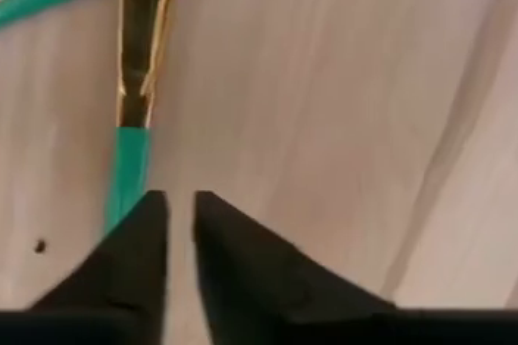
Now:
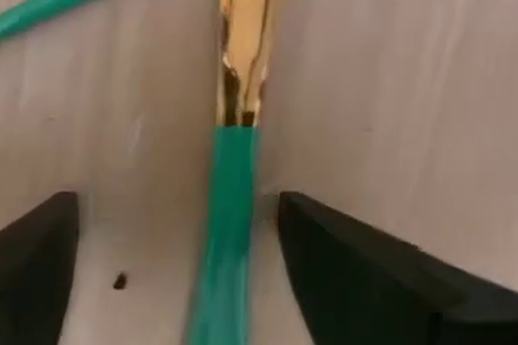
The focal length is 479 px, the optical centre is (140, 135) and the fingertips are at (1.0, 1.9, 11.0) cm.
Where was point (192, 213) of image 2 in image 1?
[93, 195]
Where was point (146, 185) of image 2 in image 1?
[58, 173]
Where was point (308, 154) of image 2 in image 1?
[190, 148]
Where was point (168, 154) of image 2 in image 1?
[76, 149]
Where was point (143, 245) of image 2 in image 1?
[57, 220]
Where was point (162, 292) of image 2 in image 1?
[71, 257]
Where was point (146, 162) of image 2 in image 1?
[59, 156]
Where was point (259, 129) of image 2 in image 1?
[152, 129]
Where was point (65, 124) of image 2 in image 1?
out of view
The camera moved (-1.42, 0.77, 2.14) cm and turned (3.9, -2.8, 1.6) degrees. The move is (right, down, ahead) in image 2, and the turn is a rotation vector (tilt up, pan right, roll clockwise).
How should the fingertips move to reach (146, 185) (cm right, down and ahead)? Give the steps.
Same point in image 1: (58, 173)
Lens distortion: small
With the camera's turn undone = (58, 173) rotated by (-3.9, 2.8, -1.6) degrees = (83, 208)
Disparity in x = 83 - 146 = -63 px
Pixels from centre = 83 - 140 = -57 px
Depth = (focal length × move right - pixels from centre × move ahead) / disparity = (479 × (-1.42) - (-57) × 2.14) / (-63) = (-680.18 - (-121.98)) / (-63) = -558.2 / (-63) = 8.9 cm
Right of the camera = (x - centre x) × depth / focal length = (146 - 140) × 8.9 / 479 = 0.1 cm
Down from the camera = (y - centre y) × depth / focal length = (185 - 135) × 8.9 / 479 = 0.9 cm
Offset = (right, down, depth) - fingertips = (0.1, 0.9, 8.9) - (1.0, 1.9, 11.0) = (-0.9, -1.0, -2.1) cm
Between the fingers? maybe
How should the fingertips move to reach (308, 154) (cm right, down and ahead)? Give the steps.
Same point in image 1: (190, 148)
Lens distortion: small
With the camera's turn undone = (190, 148) rotated by (-3.9, 2.8, -1.6) degrees = (215, 179)
Disparity in x = 215 - 308 = -93 px
Pixels from centre = 215 - 140 = 75 px
Depth = (focal length × move right - pixels from centre × move ahead) / disparity = (479 × (-1.42) - 75 × 2.14) / (-93) = (-680.18 - 160.5) / (-93) = -840.68 / (-93) = 9.0 cm
Right of the camera = (x - centre x) × depth / focal length = (308 - 140) × 9.0 / 479 = 3.2 cm
Down from the camera = (y - centre y) × depth / focal length = (154 - 135) × 9.0 / 479 = 0.4 cm
Offset = (right, down, depth) - fingertips = (3.2, 0.4, 9.0) - (1.0, 1.9, 11.0) = (2.2, -1.5, -2.0) cm
Between the fingers? no
